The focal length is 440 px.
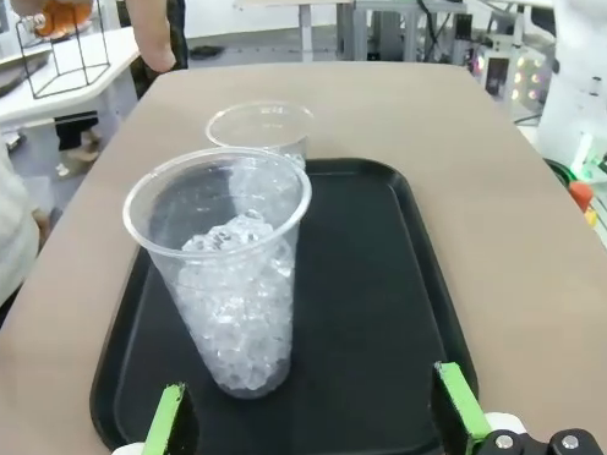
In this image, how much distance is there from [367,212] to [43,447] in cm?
35.8

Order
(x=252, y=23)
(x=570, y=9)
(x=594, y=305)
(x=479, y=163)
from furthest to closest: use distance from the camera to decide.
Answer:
(x=252, y=23) > (x=570, y=9) > (x=479, y=163) > (x=594, y=305)

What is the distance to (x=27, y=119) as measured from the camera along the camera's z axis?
29.95 inches

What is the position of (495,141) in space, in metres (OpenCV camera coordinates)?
(0.261, -0.122, 0.562)

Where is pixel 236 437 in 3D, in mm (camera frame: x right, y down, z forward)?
(-44, 136, 263)

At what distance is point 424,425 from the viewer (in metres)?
0.27

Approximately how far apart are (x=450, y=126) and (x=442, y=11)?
6.081 feet

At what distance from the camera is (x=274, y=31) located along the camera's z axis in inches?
147.89

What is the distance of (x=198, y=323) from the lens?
0.23 m

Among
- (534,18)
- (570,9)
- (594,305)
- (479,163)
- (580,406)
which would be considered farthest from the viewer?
(534,18)

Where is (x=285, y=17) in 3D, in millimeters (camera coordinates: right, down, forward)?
(-169, -1900, 3699)

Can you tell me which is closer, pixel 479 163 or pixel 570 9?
pixel 479 163

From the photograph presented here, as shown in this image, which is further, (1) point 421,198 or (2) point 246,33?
(2) point 246,33

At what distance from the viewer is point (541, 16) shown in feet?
8.40

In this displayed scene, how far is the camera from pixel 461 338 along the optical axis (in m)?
0.31

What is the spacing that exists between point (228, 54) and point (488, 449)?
390.3cm

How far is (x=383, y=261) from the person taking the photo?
1.268ft

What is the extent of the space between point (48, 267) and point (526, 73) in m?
2.78

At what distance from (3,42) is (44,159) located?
1486 millimetres

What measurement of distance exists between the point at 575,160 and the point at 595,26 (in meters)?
0.24

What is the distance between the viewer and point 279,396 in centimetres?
28.7

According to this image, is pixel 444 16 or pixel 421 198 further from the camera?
pixel 444 16

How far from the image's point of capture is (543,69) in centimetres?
240.0
